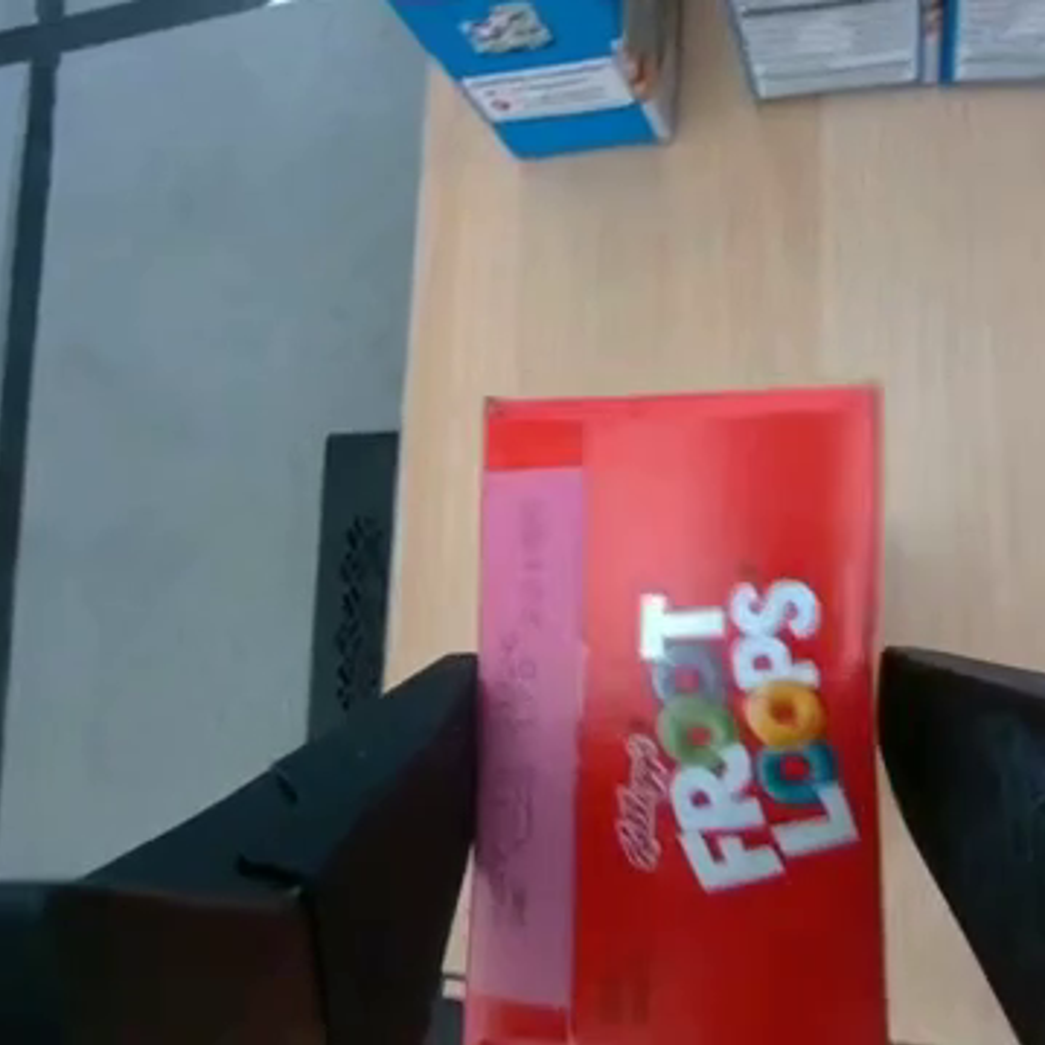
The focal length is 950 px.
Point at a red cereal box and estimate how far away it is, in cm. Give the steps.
Pixel: (676, 883)
Edges: (481, 718), (871, 718)
Size in the image = 871 - 481 = 390 px
True size ≈ 4.0 cm
Distance from the camera = focal length × true size / size in the image = 950 × 4.0 / 390 = 9.7 cm
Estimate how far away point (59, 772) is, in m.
1.495
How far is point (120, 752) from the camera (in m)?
1.460
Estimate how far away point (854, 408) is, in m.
0.095
